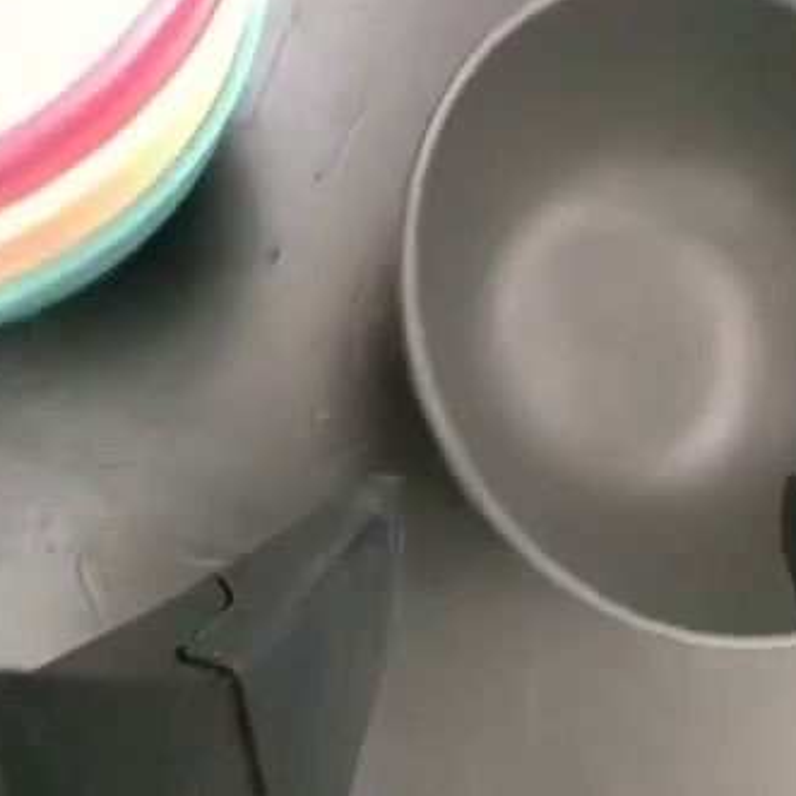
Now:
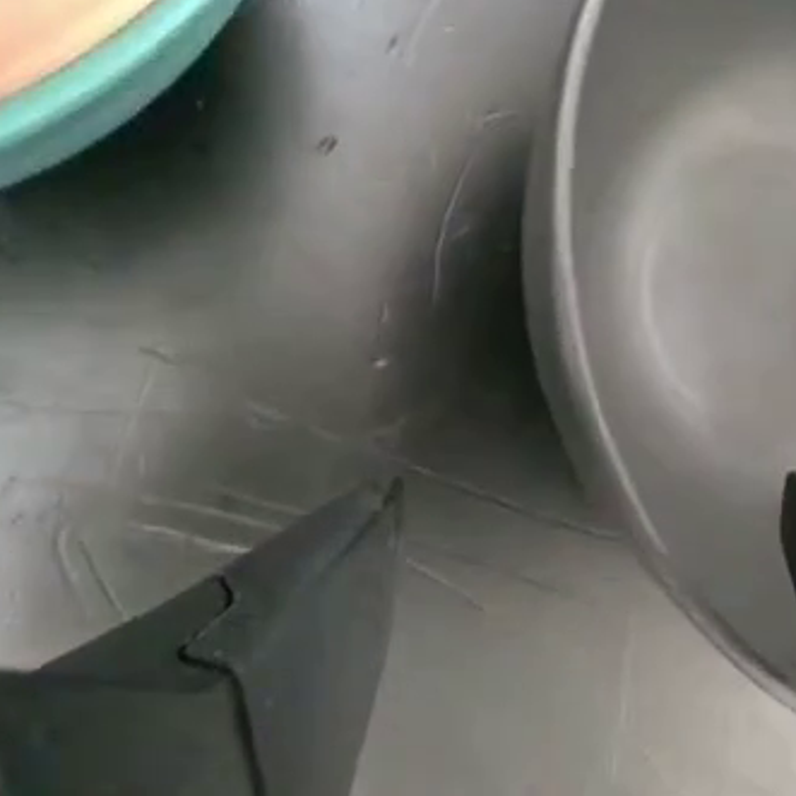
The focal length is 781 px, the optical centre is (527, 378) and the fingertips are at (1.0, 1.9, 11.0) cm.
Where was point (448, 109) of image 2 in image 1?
[363, 222]
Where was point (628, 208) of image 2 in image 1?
[493, 291]
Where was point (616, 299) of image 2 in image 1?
[485, 360]
